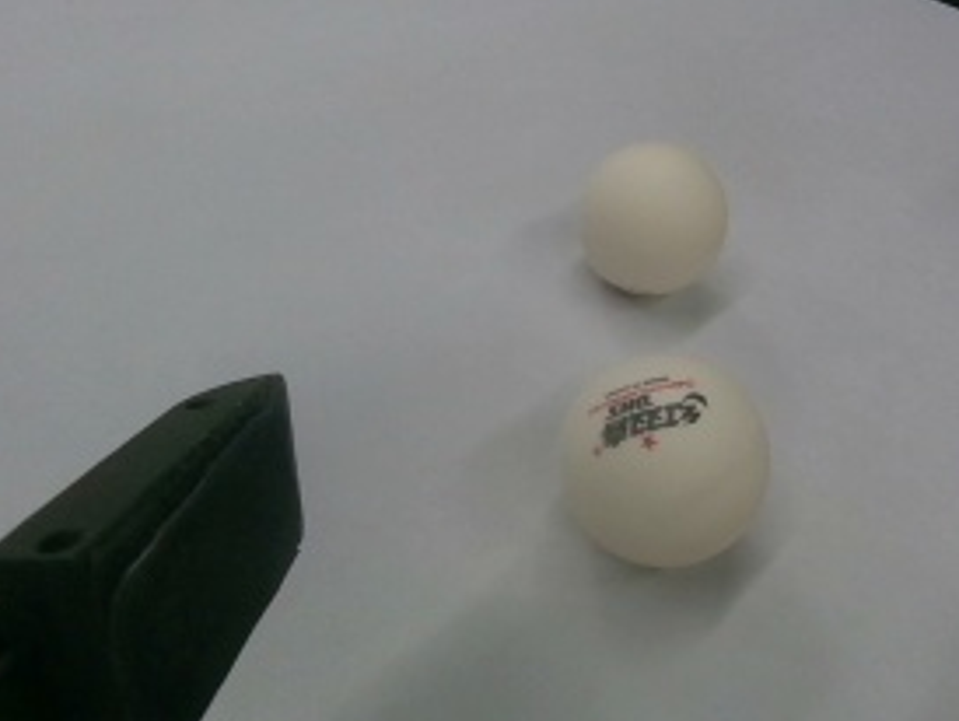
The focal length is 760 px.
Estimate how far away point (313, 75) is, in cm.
27.4
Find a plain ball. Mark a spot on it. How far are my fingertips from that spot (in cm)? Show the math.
Where the fingertips would meet: pixel (628, 407), depth ≈ 11.4 cm
Plain ball: pixel (656, 215), depth ≈ 18.8 cm
Ahead = object depth − fingertip depth = 18.8 − 11.4 = 7.4 cm
Right of the fingertips ≈ 1.3 cm
Down from the fingertips ≈ -4.3 cm
Distance = √(ahead² + right² + down²) = √(7.4² + 1.3² + (-4.3)²) = 8.7 cm
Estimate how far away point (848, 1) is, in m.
0.42
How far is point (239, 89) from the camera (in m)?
0.26
